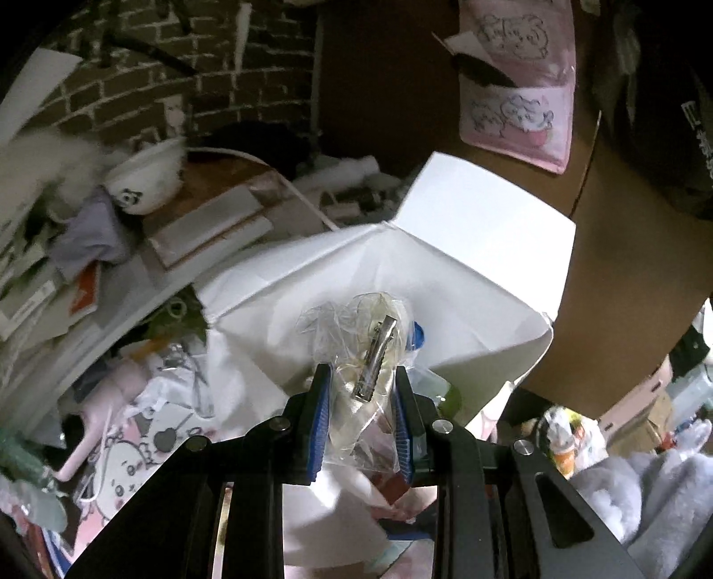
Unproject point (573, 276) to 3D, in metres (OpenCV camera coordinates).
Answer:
(0.394, -0.050, 0.382)

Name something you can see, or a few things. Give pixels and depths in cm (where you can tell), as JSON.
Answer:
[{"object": "open white-lined box", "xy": [468, 249], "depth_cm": 18.1}, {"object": "crumpled clear plastic bag", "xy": [356, 369]}]

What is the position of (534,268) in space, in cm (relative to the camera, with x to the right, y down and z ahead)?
(12.3, -2.4, 16.0)

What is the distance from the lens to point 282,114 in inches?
21.41

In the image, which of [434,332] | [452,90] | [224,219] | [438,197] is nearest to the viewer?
[438,197]

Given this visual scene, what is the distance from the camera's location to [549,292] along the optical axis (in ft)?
0.51

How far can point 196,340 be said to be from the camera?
0.28m

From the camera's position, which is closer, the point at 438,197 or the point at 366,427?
the point at 366,427

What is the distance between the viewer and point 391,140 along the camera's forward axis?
48.4 cm

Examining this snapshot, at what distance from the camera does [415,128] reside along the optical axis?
43.3 centimetres

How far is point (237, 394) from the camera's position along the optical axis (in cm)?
12.4

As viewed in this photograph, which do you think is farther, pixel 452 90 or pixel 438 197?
pixel 452 90

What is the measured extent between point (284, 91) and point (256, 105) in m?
0.08

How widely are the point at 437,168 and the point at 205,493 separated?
22.9 cm

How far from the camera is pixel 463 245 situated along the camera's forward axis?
182 millimetres

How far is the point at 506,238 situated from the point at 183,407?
12.94 inches

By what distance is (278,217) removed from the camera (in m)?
0.30

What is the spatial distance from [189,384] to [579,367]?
73.1 centimetres
